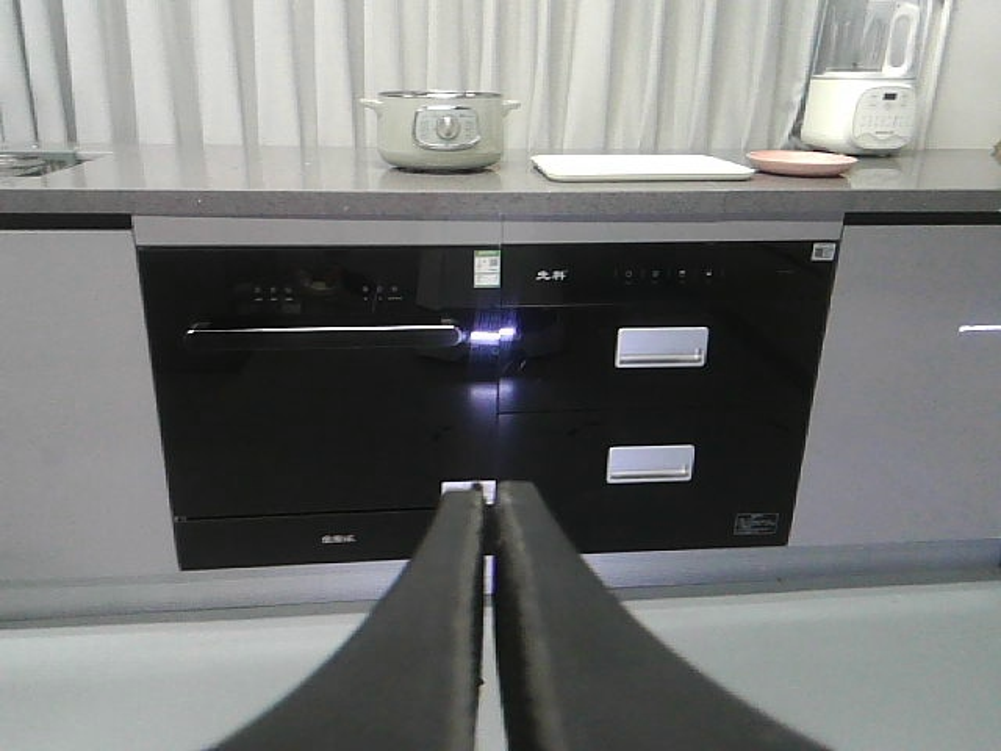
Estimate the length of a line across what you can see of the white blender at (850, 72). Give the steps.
True size ~ 22.5 cm
Endpoints: (814, 68), (915, 80)
Apparent size = sqrt((915 - 814)**2 + (80 - 68)**2) = 102 px
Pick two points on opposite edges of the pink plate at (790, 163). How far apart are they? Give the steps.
True size ~ 17.7 cm
Endpoints: (753, 163), (854, 163)
Apparent size = 854 - 753 = 101 px
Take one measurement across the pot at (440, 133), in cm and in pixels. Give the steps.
True size ~ 13.4 cm
Endpoints: (440, 91), (440, 169)
Apparent size = 169 - 91 = 78 px
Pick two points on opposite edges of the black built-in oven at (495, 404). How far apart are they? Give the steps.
True size ~ 115.7 cm
Endpoints: (158, 408), (809, 401)
Apparent size = sqrt((809 - 158)**2 + (408 - 401)**2) = 651 px
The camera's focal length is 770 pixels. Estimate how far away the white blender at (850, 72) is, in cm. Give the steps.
Distance from the camera = focal length * true size / apparent size = 770 * 22.5 / 102 = 169.9 cm
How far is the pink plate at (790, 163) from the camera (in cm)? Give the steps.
Distance from the camera = focal length * true size / apparent size = 770 * 17.7 / 101 = 134.9 cm
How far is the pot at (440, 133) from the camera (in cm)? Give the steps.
Distance from the camera = focal length * true size / apparent size = 770 * 13.4 / 78 = 132.3 cm
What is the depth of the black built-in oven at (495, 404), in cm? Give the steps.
Distance from the camera = focal length * true size / apparent size = 770 * 115.7 / 651 = 136.8 cm
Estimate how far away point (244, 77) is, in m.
1.783
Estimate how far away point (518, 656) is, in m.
0.084
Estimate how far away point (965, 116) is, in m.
1.902
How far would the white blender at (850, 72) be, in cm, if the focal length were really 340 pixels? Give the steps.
Distance from the camera = focal length * true size / apparent size = 340 * 22.5 / 102 = 75.0 cm
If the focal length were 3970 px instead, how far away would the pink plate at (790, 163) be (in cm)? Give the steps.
Distance from the camera = focal length * true size / apparent size = 3970 * 17.7 / 101 = 695.7 cm
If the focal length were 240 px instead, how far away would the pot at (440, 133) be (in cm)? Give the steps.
Distance from the camera = focal length * true size / apparent size = 240 * 13.4 / 78 = 41.2 cm
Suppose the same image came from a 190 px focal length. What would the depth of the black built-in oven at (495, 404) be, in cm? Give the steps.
Distance from the camera = focal length * true size / apparent size = 190 * 115.7 / 651 = 33.8 cm
